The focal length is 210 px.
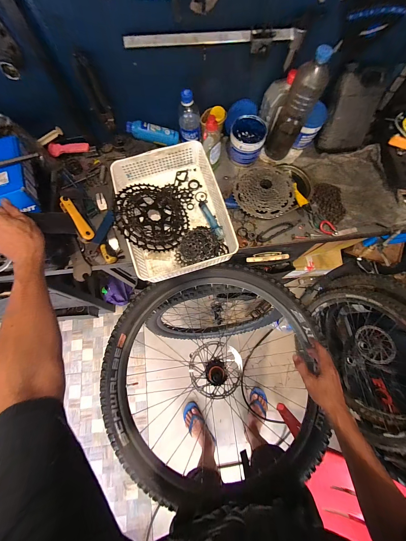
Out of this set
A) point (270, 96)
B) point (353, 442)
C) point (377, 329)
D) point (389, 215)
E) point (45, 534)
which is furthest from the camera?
point (377, 329)

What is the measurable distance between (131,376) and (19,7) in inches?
56.36

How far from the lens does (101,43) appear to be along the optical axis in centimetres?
44.1

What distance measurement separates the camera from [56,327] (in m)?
0.36

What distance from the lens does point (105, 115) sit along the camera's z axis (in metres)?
0.59

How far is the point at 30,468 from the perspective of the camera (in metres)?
0.23

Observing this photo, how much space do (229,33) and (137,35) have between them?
0.20 metres

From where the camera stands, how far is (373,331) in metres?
1.01

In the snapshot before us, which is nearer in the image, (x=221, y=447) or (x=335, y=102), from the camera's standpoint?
(x=335, y=102)

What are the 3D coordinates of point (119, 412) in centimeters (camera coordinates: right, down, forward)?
(-23.9, 40.8, 60.4)

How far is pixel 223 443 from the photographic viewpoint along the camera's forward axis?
1.11 metres

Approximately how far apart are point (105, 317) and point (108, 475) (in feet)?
2.77

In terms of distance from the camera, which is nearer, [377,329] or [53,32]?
[53,32]

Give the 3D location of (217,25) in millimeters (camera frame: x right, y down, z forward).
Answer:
(31, -523, 448)

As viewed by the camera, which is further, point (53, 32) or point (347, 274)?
point (347, 274)

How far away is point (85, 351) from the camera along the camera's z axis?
51.97 inches

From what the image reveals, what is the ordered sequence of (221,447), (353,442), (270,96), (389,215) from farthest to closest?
(221,447) → (389,215) → (270,96) → (353,442)

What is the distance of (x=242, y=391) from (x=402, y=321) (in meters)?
0.84

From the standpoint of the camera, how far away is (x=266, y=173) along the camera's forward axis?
0.62m

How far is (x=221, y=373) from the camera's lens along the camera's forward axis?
0.61m

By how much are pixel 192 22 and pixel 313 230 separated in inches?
21.78

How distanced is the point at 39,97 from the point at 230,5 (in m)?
0.50

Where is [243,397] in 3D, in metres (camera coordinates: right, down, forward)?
(0.229, 0.729, 1.205)
